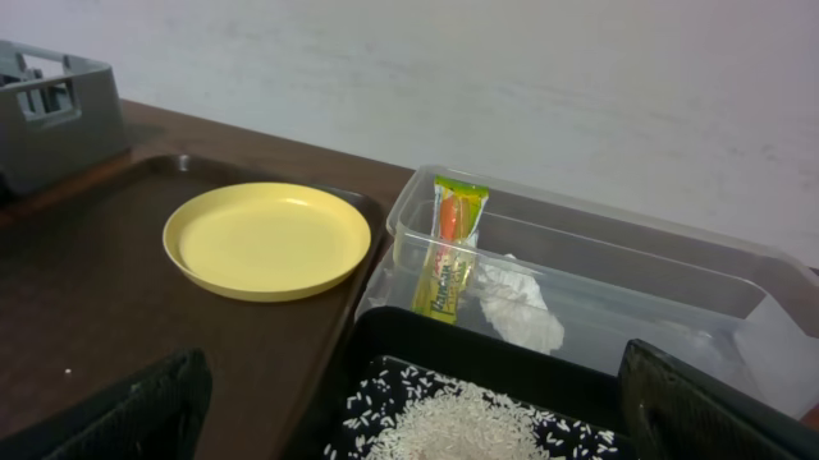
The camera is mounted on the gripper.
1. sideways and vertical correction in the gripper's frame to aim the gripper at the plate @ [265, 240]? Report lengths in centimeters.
left: 13.8 cm and down: 10.7 cm
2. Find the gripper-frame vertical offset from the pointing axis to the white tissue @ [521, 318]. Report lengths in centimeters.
down: 13.0 cm
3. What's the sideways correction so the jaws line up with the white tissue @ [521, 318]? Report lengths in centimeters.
right: 9.0 cm
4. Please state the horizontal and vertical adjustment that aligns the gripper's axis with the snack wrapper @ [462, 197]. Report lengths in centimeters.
right: 4.6 cm and down: 5.1 cm
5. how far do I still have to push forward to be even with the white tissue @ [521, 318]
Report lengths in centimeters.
about 19.8 cm
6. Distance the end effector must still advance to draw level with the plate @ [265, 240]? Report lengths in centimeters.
about 28.8 cm
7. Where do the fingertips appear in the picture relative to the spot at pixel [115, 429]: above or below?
above
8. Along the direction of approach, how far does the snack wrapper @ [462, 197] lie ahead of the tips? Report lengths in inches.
about 10.2 in
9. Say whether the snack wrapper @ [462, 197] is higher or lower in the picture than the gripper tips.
higher
